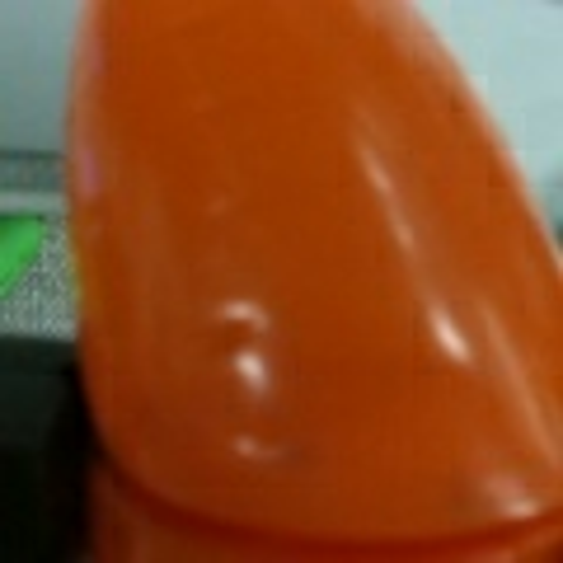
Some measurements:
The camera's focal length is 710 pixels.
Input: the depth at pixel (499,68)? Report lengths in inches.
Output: The depth is 10.5 inches.
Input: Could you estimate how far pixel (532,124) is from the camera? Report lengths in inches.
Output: Maybe 11.0 inches.
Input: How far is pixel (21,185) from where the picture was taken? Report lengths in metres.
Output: It's about 0.139 metres away.
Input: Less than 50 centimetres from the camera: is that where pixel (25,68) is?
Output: yes
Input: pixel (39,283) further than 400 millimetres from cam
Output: no
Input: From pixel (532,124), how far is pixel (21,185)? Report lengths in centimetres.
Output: ~20.5 centimetres
